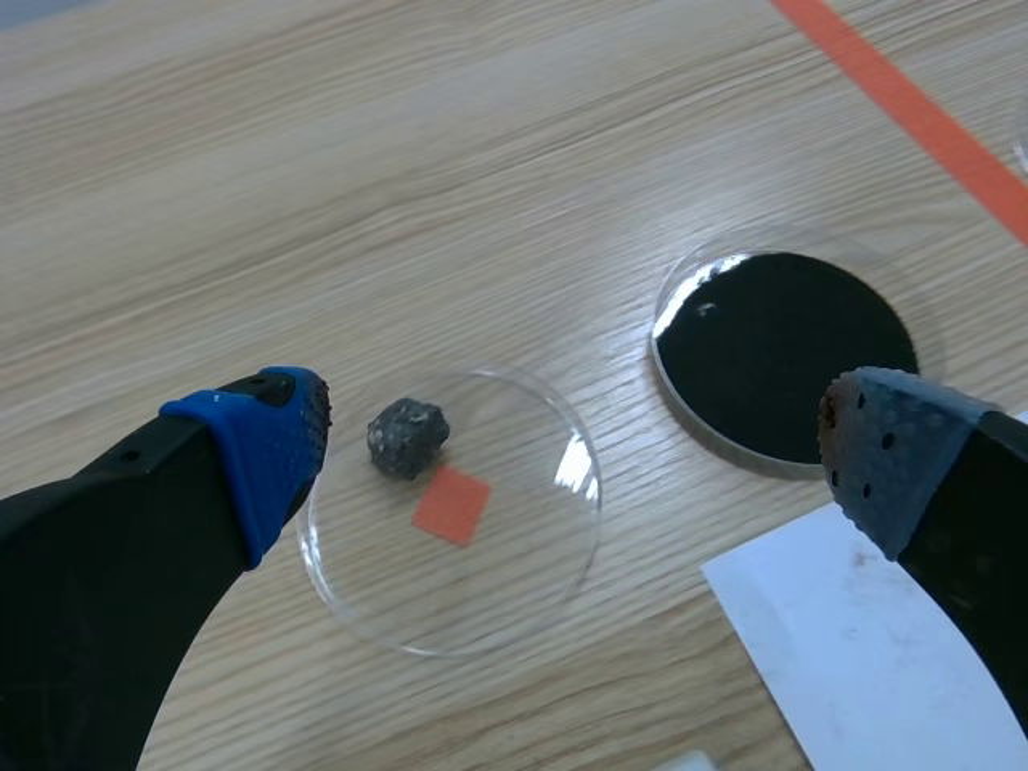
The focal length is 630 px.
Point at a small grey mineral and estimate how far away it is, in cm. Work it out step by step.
Pixel: (405, 436)
Edge pixels: (376, 468), (437, 406)
Size in the image = √((437 − 376)² + (468 − 406)²) = 87 px
Physical size ≈ 2.6 cm
Depth = focal length × physical size ÷ size in the image = 630 × 2.6 ÷ 87 = 18.8 cm
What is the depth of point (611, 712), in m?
0.164
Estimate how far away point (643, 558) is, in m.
0.181
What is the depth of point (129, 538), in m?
0.071
